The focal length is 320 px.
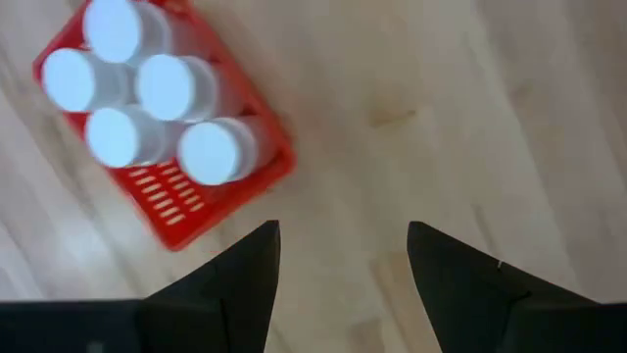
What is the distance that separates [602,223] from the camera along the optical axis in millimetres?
220

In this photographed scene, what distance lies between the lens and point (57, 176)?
0.288 meters

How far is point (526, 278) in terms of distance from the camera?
6.6 centimetres

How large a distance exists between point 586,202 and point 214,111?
0.842 feet

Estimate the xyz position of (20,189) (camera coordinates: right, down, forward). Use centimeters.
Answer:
(-28.1, 0.9, 29.8)

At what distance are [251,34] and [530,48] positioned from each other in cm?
19.2

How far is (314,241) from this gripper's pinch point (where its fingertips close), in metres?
0.154

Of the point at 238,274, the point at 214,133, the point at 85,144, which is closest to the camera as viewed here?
the point at 238,274

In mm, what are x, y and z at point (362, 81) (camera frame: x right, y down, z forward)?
(34, -70, 228)

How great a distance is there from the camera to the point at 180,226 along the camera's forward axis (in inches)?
8.66

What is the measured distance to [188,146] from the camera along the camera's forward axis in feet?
0.595

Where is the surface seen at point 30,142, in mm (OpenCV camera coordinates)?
(-259, -34, 285)

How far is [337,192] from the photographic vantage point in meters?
0.249

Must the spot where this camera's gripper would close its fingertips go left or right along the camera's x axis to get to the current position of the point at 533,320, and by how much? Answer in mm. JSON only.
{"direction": "right", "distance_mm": 27}

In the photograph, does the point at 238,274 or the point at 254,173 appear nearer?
the point at 238,274

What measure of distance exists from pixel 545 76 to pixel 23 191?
447mm

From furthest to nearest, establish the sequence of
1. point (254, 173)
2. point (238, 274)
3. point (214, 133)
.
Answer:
1. point (254, 173)
2. point (214, 133)
3. point (238, 274)

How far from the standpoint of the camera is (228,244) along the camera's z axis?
27.4 centimetres

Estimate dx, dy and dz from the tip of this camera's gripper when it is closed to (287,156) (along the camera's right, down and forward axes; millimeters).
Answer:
(-27, -33, 83)

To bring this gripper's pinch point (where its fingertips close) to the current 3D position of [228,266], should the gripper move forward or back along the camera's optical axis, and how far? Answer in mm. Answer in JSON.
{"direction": "back", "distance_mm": 37}

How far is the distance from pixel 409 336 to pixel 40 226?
0.358m

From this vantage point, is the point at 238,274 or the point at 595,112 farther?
the point at 595,112

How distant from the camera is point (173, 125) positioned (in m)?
0.197

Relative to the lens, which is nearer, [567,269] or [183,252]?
[567,269]

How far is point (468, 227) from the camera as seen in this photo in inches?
9.35

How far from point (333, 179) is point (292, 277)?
9.3cm
